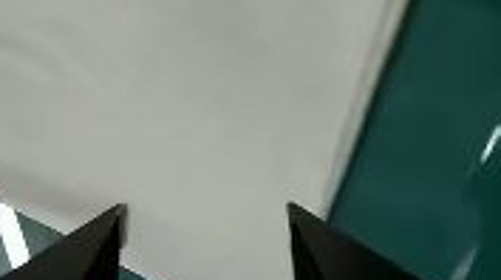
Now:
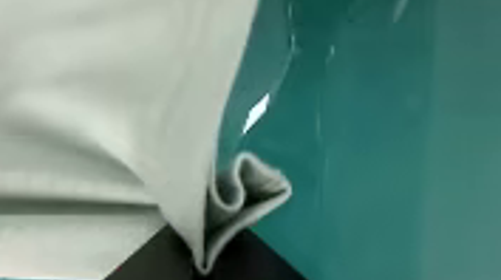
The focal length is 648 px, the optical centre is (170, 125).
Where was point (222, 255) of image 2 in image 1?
on the gripper
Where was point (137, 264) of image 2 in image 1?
on the gripper
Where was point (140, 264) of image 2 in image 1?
on the gripper
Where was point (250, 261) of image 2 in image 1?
on the gripper
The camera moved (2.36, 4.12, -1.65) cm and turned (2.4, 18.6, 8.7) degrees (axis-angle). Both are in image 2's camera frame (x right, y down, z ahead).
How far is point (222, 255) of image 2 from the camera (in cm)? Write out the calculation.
Match in image 1: it moves with the camera, so can't triangulate
Depth: about 13.9 cm
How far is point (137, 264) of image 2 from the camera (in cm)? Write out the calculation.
Match in image 1: it moves with the camera, so can't triangulate
Depth: about 12.9 cm
